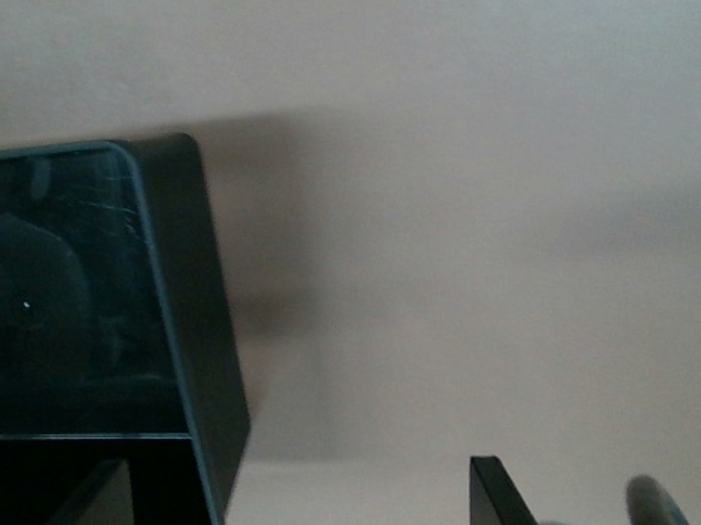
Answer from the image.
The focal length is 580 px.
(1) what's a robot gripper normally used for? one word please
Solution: grasping
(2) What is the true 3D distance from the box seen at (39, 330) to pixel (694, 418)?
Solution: 435 mm.
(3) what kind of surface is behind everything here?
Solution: it's a plain, pale surface with some soft shadows on it.
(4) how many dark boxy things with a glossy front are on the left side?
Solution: just one
